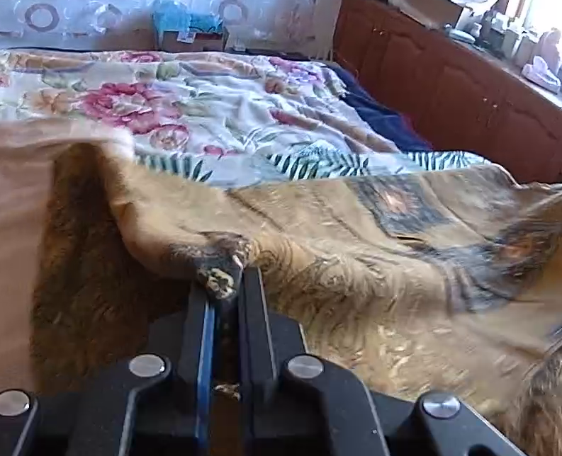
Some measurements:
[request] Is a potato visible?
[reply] no
